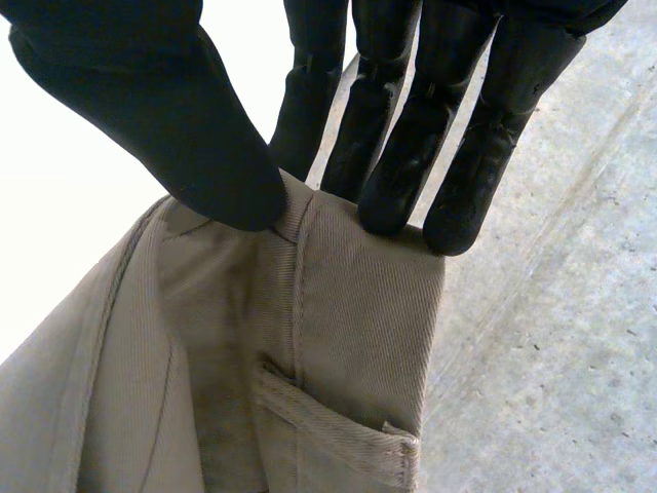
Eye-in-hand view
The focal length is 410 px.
Work out how far pixel (544, 231) is from the camera's viewpoint. Tell me briefly.
The depth is 665 mm.

please estimate depth for pixel (576, 306)
Tell me briefly.
About 612 mm from the camera.

Which is nearer to the camera, would you say: pixel (566, 78) or pixel (563, 454)? Tell me briefly.
Pixel (563, 454), by the look of it.

For this image, determine the depth of pixel (23, 106). Tell me briefly.
578 mm or so.

How distant is pixel (541, 112) from pixel (563, 454)? Tell me briefly.
Around 563 mm.

Find the distance between pixel (541, 112) and the camera. Tell me briefly.
That's 730 mm.

